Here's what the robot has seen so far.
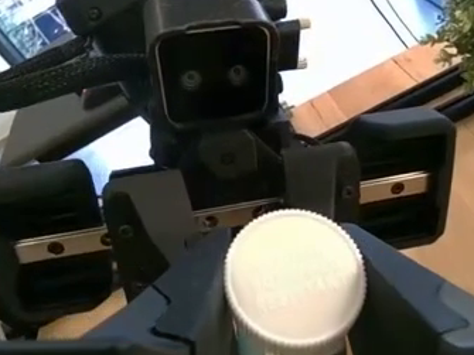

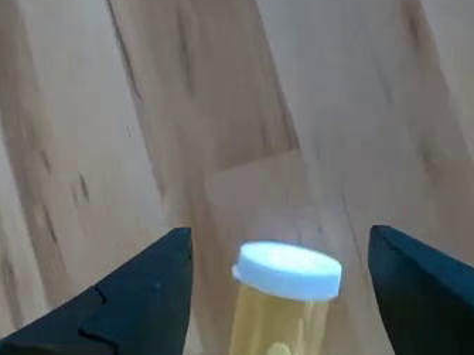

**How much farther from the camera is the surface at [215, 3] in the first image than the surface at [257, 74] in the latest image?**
3.0 cm

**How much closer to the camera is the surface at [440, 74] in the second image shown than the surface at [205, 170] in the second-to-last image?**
4.4 cm

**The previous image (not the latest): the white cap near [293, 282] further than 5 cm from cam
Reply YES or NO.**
YES

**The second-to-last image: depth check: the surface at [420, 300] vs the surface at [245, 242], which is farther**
the surface at [245, 242]

